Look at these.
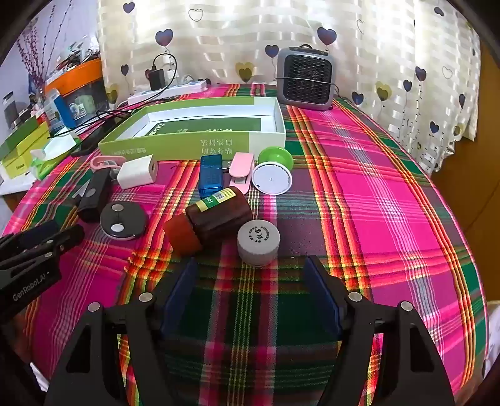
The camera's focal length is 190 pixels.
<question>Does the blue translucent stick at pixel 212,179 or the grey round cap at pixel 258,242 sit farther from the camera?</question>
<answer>The blue translucent stick</answer>
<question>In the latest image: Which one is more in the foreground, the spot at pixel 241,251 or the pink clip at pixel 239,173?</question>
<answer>The spot at pixel 241,251</answer>
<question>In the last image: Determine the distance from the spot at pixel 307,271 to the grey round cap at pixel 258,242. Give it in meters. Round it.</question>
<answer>0.03 m</answer>
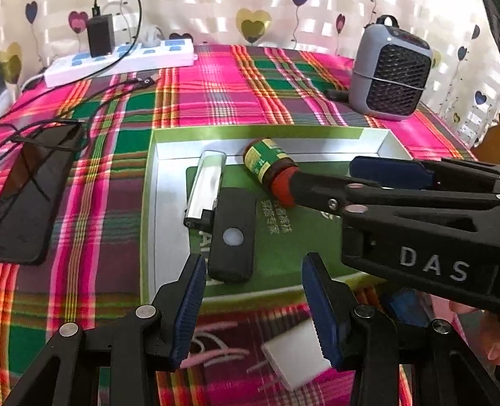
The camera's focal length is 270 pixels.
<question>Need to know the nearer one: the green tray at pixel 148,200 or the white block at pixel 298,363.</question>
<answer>The white block</answer>
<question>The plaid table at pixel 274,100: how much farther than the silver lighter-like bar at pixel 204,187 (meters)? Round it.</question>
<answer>0.12 m</answer>
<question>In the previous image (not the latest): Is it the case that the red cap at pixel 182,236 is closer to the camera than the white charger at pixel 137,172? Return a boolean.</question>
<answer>True</answer>
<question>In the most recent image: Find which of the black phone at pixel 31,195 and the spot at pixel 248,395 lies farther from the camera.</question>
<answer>The black phone at pixel 31,195</answer>
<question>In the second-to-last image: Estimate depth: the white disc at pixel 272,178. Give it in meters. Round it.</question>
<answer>0.16 m</answer>
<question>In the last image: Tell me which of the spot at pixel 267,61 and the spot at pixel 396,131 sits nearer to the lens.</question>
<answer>The spot at pixel 396,131</answer>
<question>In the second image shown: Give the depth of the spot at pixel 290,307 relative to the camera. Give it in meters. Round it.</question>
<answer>0.16 m</answer>
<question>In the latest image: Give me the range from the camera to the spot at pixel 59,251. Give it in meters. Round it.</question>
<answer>0.16 m</answer>
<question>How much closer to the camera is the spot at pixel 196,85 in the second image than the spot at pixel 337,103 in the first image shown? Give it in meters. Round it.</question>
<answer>0.10 m</answer>
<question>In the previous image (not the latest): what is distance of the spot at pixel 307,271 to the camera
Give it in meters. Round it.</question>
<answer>0.10 m</answer>
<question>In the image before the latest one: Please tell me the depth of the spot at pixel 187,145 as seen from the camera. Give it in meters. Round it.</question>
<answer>0.19 m</answer>
